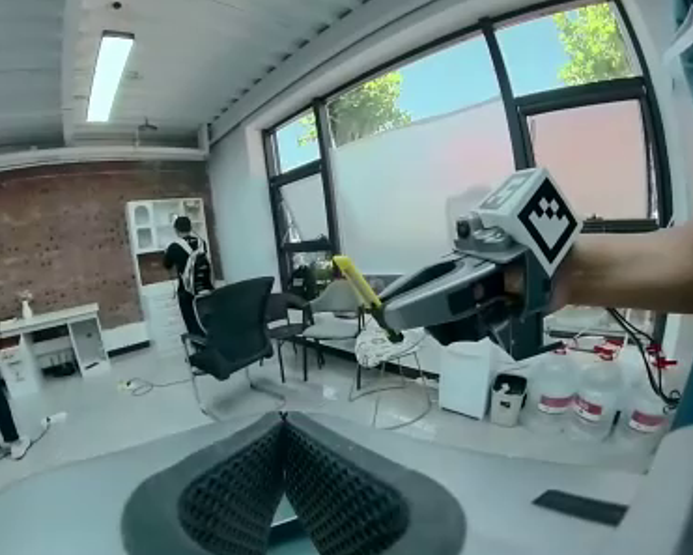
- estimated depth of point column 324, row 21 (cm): 201.2
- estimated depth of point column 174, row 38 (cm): 165.2
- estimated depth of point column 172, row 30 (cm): 155.4
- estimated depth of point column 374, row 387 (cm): 236.7
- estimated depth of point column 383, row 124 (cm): 260.1
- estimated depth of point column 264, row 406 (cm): 209.5
